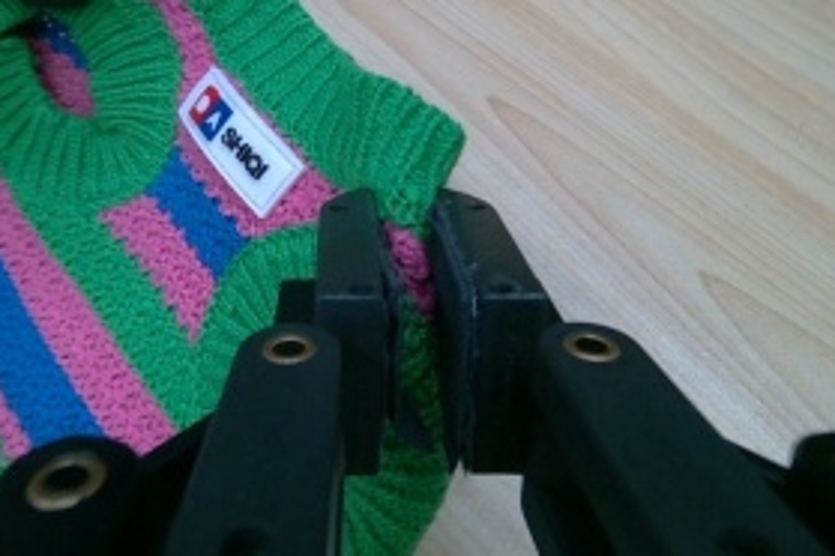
Query: Guess how far the white label at (255,159) is from the lens.
Options: 8.0in | 11.4in | 16.3in | 5.6in
Result: 5.6in
Query: Determine whether the white label at (255,159) is wider than 1.5in.
Options: Yes | No
Result: No
